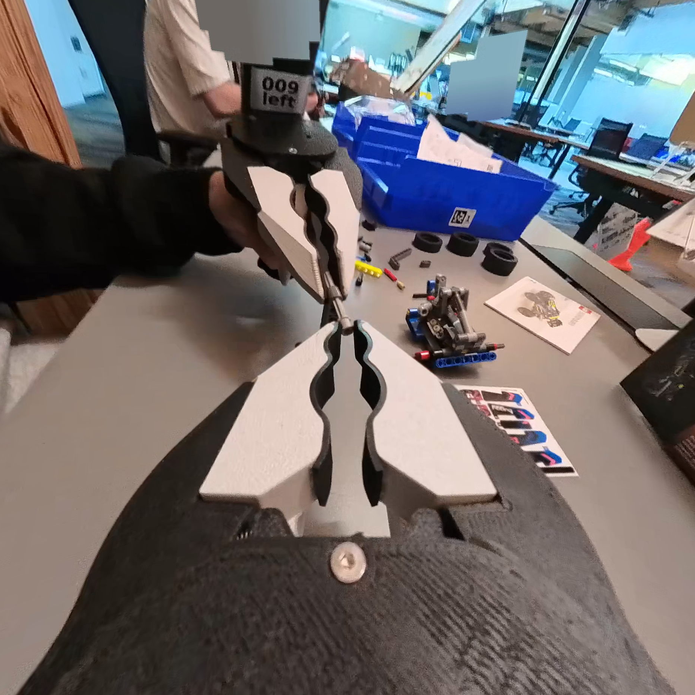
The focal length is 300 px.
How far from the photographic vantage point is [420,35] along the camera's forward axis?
4.693 metres

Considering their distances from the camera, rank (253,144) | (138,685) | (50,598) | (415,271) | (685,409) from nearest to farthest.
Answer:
1. (138,685)
2. (50,598)
3. (253,144)
4. (685,409)
5. (415,271)

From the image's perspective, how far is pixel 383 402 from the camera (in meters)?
0.087

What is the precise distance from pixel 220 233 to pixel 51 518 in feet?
0.760

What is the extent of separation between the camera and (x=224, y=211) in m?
0.252

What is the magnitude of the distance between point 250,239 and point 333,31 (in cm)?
585.8

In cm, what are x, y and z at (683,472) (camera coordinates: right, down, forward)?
(25.9, 9.6, 23.3)

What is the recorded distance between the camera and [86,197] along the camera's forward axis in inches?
9.93

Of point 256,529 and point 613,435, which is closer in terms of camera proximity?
point 256,529

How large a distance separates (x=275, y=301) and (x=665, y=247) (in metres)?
0.428

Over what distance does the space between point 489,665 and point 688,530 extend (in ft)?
0.886

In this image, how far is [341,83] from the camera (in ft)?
4.532

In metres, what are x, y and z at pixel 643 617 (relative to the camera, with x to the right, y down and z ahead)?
(0.153, 0.140, 0.155)

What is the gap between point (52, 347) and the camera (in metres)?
0.289

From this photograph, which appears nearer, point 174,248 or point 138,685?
point 138,685

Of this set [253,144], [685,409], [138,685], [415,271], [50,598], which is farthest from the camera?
[415,271]

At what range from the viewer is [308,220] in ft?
0.731

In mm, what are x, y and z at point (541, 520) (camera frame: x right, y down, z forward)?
(38, 34, 59)

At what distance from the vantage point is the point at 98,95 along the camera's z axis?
147.48 inches

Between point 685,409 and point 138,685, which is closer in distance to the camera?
point 138,685

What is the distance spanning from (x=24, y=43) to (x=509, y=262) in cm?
92.6

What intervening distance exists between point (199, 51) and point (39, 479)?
1.220 meters

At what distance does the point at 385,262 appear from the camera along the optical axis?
1.324ft
